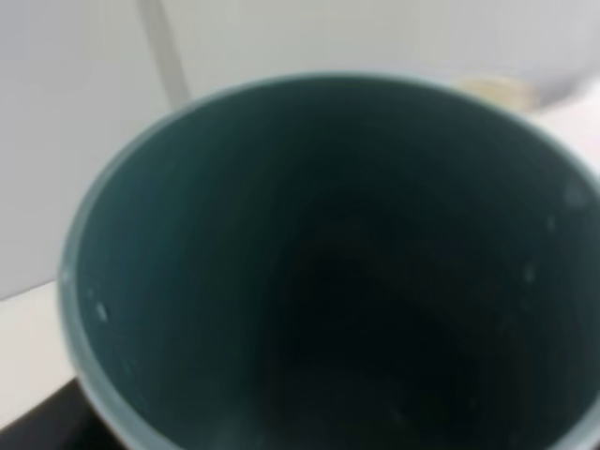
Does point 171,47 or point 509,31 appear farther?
point 509,31

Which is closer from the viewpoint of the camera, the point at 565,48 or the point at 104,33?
the point at 104,33

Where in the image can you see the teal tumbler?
(328, 272)

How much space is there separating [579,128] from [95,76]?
423 millimetres

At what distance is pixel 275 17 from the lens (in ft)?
1.421

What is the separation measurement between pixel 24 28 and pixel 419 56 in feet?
0.994

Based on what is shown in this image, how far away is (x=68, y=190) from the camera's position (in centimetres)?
49.1

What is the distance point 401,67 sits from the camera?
49.1cm

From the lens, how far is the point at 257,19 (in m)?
0.432

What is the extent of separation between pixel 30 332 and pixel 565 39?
0.520 m

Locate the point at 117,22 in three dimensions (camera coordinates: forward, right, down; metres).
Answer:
(0.405, -0.128, -0.140)

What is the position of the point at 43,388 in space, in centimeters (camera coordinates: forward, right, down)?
(38.9, -17.2, 11.3)

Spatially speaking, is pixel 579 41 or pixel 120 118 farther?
pixel 579 41

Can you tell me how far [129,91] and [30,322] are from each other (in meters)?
0.193

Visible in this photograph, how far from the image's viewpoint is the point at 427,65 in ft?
1.627

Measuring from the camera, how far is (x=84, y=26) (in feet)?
1.313

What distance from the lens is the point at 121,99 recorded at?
448 millimetres

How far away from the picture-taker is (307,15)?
0.436 m
